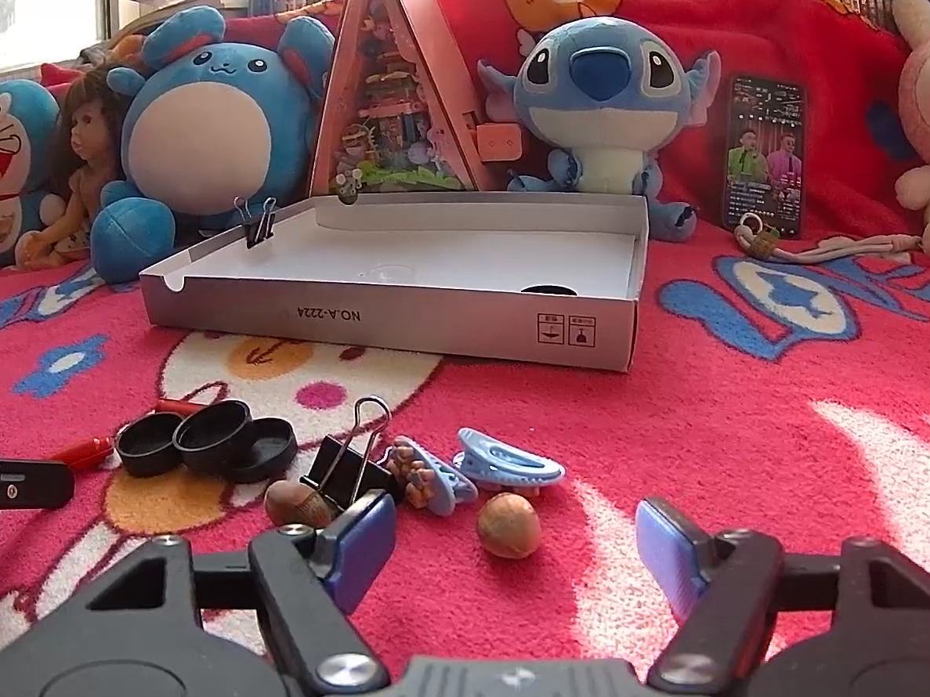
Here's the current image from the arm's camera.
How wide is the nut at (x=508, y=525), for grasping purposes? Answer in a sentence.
From the image, the width of the nut at (x=508, y=525) is estimated at 19 millimetres.
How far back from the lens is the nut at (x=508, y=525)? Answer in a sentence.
The camera's distance to the nut at (x=508, y=525) comes out to 166 millimetres.
